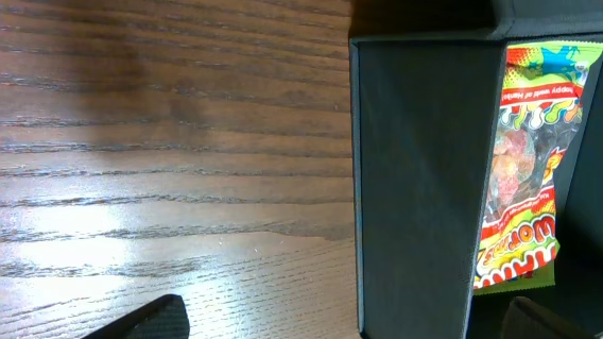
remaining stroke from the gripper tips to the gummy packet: 5.1 inches
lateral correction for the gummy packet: 4.5 inches right
